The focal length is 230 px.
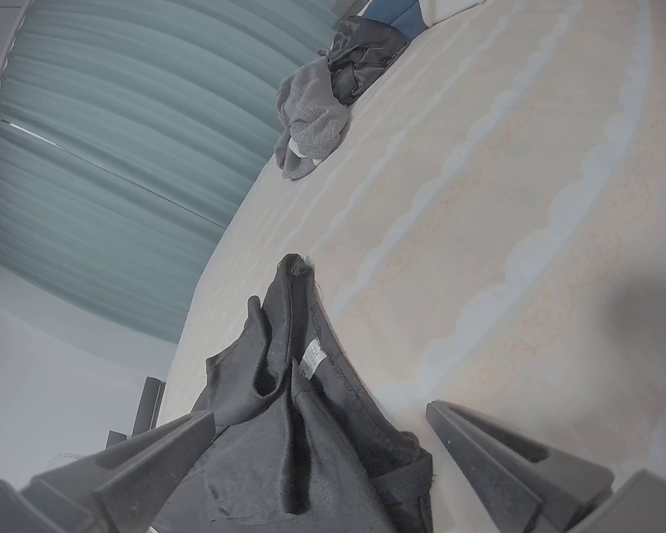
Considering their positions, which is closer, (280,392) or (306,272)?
(280,392)

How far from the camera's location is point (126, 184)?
49.51 inches

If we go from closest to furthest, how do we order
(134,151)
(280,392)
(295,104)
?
1. (280,392)
2. (295,104)
3. (134,151)

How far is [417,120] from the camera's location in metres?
0.185

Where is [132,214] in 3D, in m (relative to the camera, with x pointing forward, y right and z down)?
(1.378, -1.485, -0.444)

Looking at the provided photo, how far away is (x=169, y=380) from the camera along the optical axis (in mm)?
762

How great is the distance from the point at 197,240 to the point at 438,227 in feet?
6.220

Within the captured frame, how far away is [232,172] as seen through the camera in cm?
145.2

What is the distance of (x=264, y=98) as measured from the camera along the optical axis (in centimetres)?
124.7

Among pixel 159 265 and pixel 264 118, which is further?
pixel 159 265

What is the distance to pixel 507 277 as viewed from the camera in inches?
3.19

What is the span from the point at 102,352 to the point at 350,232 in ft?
9.110

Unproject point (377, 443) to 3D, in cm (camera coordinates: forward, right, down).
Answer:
(8.0, 2.0, 7.3)

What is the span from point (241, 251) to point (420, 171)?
0.460 m

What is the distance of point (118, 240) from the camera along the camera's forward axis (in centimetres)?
144.0

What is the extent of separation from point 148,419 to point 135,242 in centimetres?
164.7

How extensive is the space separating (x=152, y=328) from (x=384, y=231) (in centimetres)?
277.2

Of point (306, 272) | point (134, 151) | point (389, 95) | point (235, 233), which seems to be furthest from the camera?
point (134, 151)

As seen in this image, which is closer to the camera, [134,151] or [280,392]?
[280,392]

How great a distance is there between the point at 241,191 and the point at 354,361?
1.667 m

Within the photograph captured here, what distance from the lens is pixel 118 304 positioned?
1.735 m

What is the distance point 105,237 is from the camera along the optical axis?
138.2 cm

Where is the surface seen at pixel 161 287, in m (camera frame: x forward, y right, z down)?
(1.780, -1.553, 0.151)
